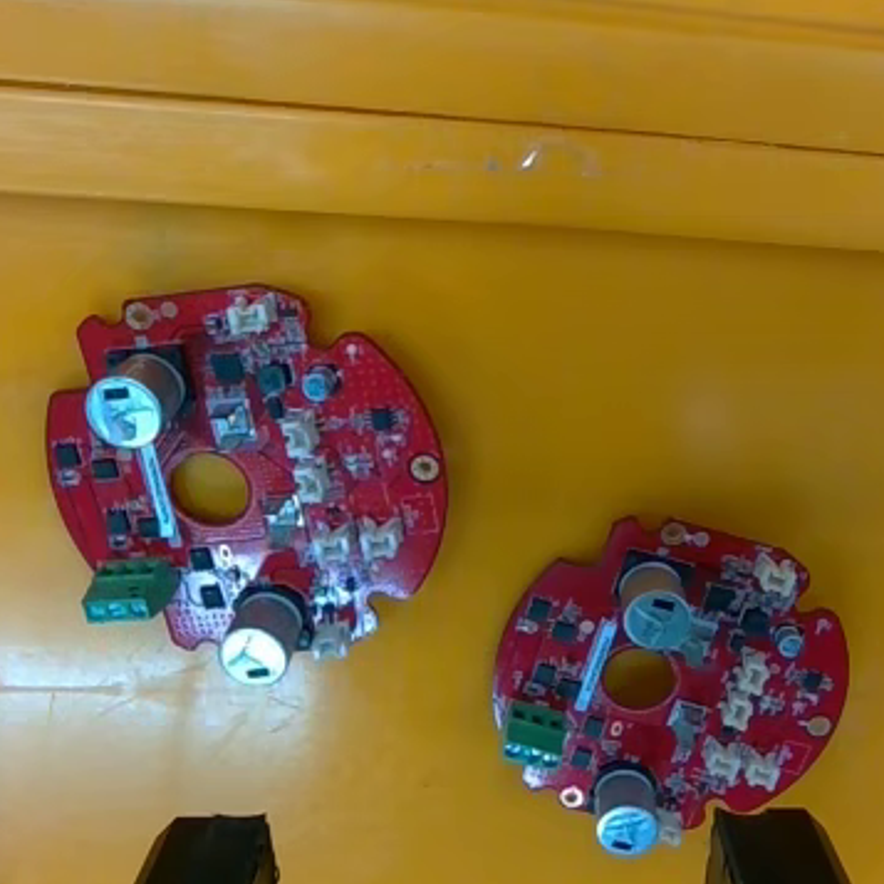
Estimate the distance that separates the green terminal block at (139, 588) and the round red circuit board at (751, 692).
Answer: Straight line: 15.3 cm.
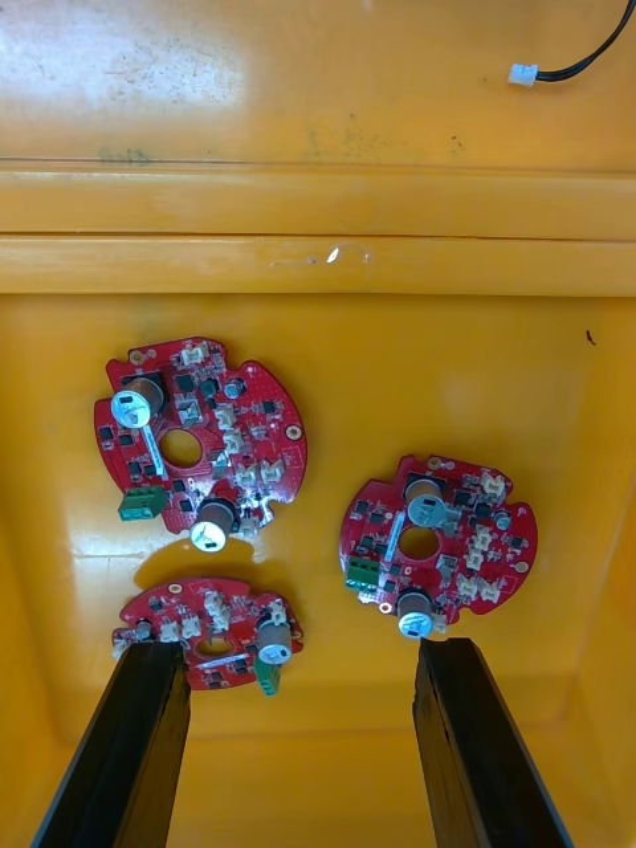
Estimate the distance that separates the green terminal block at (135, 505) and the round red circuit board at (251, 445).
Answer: Straight line: 5.7 cm.
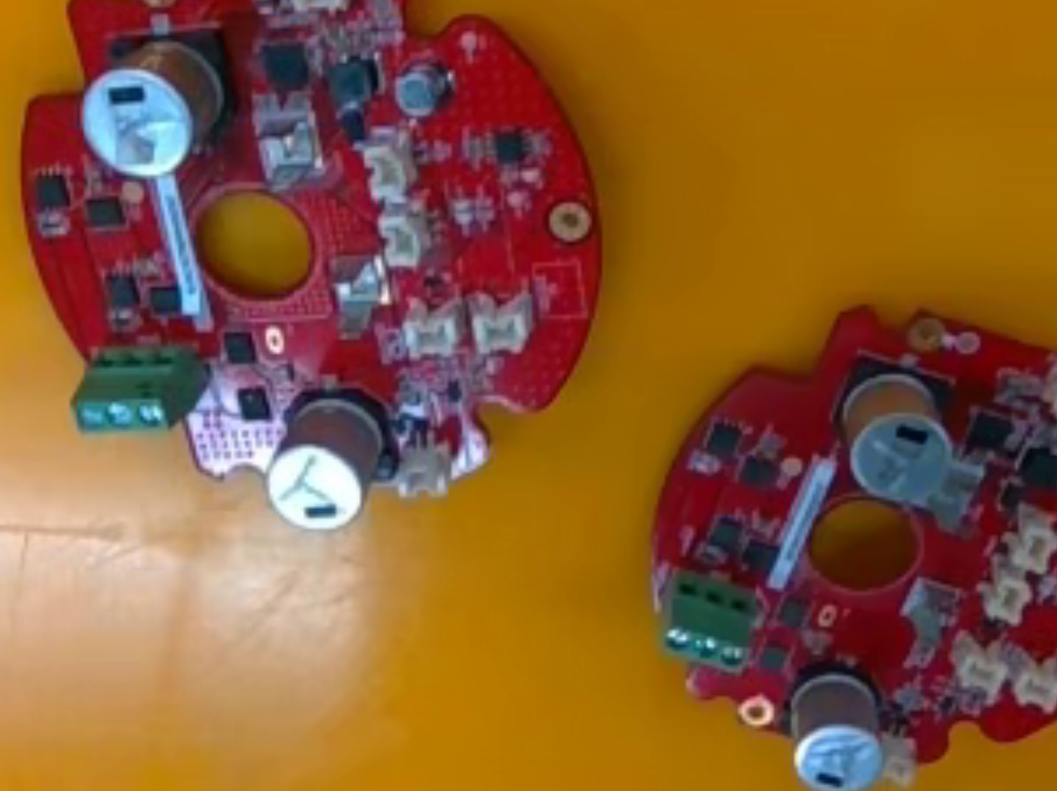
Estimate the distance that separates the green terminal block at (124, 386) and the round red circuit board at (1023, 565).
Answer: Straight line: 15.5 cm.
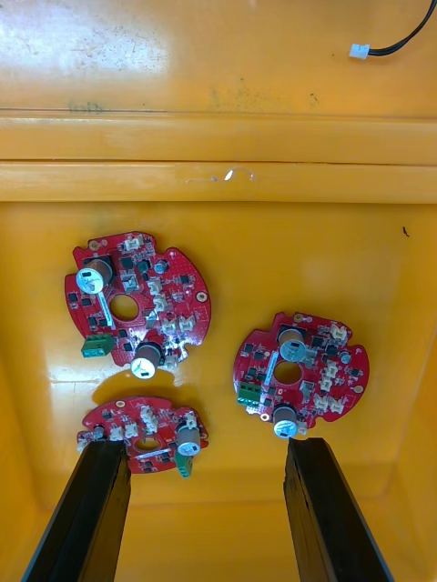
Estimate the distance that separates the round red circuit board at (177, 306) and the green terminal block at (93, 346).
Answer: Straight line: 6.0 cm.
